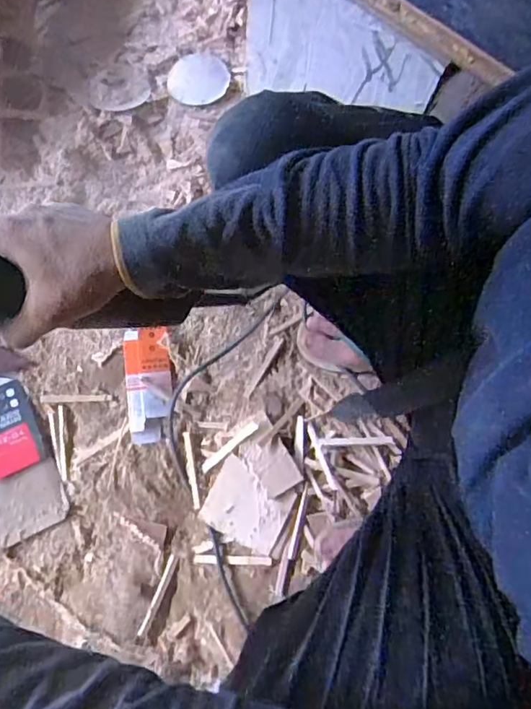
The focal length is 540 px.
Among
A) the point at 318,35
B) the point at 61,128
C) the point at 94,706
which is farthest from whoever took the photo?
the point at 61,128

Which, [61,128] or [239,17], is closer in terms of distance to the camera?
[61,128]

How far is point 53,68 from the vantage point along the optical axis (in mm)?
762

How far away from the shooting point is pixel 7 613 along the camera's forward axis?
2.146ft

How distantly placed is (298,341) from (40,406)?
0.349m

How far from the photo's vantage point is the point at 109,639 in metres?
0.635

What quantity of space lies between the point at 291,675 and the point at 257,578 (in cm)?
30.2

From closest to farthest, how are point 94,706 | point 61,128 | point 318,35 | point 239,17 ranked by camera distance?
point 94,706, point 318,35, point 61,128, point 239,17

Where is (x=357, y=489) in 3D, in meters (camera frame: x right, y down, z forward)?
(0.109, 0.163, 0.715)

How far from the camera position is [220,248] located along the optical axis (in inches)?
14.25

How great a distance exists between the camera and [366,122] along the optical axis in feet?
1.426

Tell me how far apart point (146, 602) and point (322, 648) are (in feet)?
1.080

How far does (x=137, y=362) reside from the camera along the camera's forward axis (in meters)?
0.695

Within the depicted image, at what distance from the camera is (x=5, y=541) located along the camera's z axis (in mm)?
652

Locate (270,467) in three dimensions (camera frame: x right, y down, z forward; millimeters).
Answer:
(1, 135, 690)

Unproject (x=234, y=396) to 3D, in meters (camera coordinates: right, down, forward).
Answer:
(-0.044, 0.051, 0.716)

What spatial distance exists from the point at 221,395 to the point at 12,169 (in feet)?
1.458

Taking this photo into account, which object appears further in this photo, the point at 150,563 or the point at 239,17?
the point at 239,17

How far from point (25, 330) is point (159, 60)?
63.4 centimetres

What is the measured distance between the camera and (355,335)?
1.660 feet

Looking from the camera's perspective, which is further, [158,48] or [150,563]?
[158,48]

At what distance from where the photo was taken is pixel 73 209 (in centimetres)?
36.4

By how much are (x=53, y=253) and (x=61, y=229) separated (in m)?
0.019
